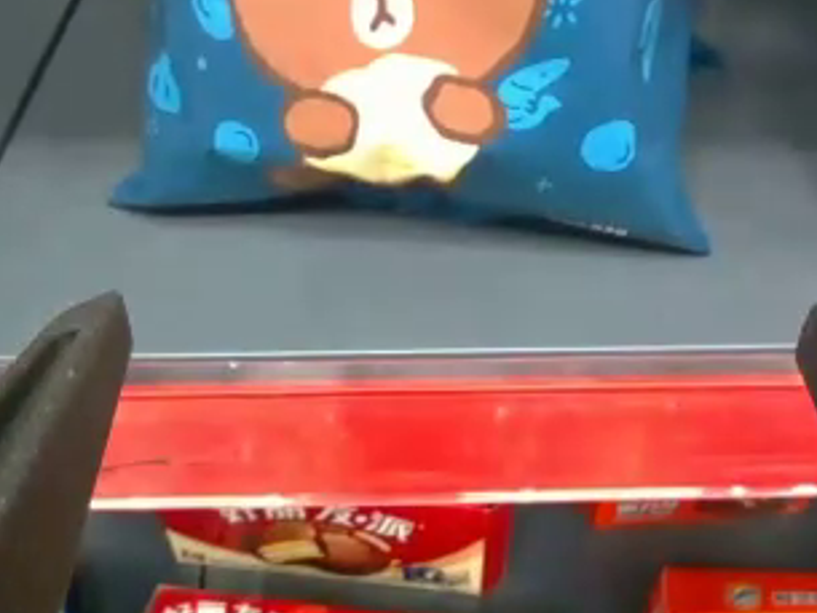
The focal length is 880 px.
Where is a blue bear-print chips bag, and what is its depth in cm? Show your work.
Location: (421, 36)
Edges: (151, 61), (687, 61)
Apparent size = 687 − 151 = 536 px
Physical size ≈ 16.5 cm
Distance = focal length × physical size / apparent size = 880 × 16.5 / 536 = 27.1 cm
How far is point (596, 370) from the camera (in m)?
0.272
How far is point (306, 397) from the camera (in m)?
0.270
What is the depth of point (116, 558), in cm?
66.9
